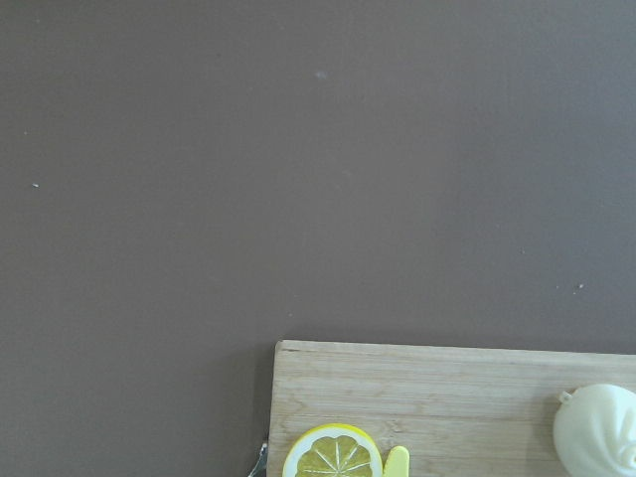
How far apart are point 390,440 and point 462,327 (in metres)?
0.083

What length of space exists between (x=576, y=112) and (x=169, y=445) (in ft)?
1.073

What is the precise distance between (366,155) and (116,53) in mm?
156

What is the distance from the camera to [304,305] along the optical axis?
28.5cm

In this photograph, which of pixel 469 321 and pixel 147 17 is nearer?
pixel 147 17

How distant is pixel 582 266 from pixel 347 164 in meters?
0.165

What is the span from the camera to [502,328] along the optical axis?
295mm

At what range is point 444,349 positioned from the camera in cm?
28.0

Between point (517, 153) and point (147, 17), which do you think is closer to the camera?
point (147, 17)

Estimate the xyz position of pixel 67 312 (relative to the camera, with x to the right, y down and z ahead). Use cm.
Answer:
(-15.0, 4.3, 27.5)

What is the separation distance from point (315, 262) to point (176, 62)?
143 mm

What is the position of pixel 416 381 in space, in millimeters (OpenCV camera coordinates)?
(59, 83, 276)

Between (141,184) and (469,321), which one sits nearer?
(141,184)

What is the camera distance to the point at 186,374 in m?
0.284

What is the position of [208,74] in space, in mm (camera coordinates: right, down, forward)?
(-64, -98, 270)

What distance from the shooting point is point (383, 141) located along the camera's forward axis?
280 millimetres

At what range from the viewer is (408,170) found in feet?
0.928

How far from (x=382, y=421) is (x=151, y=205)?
0.188m

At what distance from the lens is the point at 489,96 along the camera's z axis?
0.283 meters

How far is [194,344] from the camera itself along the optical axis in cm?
28.2

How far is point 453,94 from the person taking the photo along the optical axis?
281 millimetres
